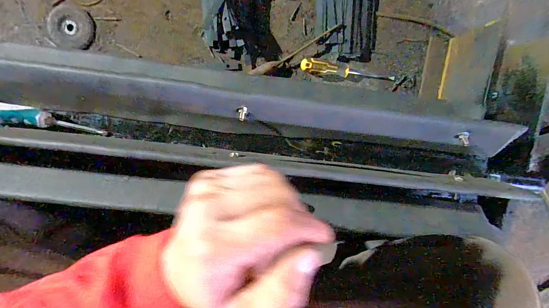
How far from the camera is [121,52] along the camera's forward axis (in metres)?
0.59

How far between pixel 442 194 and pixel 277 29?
18.36 inches

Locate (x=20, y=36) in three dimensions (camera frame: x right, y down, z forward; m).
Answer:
(-0.549, -0.255, 0.573)

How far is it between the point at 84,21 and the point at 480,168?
804 millimetres

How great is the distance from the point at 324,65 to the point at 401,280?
17.31 inches

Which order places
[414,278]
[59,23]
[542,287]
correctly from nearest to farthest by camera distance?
[414,278] → [59,23] → [542,287]

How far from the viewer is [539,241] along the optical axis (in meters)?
0.73

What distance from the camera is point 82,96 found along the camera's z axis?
342 millimetres

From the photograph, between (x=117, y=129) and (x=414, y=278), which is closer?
(x=414, y=278)

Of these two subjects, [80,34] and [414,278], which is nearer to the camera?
[414,278]

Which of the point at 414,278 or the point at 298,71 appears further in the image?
the point at 298,71

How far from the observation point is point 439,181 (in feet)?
1.29

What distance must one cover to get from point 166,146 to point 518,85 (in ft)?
1.73

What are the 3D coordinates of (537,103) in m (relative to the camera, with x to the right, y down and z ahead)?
(0.367, -0.071, 0.370)

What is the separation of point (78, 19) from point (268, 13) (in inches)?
16.34

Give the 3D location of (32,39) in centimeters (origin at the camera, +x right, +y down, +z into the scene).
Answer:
(-52.5, -24.9, 57.6)

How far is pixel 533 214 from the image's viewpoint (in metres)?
0.70

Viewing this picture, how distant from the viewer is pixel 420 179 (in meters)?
0.41

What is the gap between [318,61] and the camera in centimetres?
58.3

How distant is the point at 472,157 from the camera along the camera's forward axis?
1.262 ft

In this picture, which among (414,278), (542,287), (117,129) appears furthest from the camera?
(542,287)

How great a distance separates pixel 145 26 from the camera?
586mm

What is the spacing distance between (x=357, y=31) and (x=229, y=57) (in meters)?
0.29
